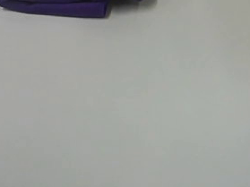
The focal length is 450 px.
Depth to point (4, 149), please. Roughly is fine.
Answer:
41 centimetres
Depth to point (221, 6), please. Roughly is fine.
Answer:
53 centimetres
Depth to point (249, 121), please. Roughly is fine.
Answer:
42 centimetres
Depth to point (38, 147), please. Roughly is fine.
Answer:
41 centimetres
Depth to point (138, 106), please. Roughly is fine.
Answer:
44 centimetres
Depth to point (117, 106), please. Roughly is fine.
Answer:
44 centimetres
